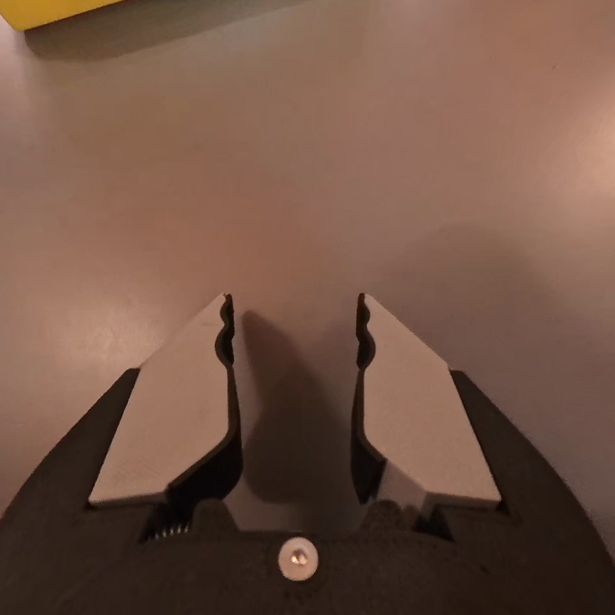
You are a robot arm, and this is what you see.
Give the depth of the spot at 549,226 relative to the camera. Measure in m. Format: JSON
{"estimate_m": 0.173}
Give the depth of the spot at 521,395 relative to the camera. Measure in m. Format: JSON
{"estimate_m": 0.145}
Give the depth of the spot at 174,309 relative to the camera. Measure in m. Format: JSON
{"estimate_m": 0.164}
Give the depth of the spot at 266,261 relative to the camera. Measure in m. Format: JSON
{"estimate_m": 0.171}
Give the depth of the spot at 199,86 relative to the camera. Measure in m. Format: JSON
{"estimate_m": 0.213}
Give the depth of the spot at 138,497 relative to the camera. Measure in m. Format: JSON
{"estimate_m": 0.058}
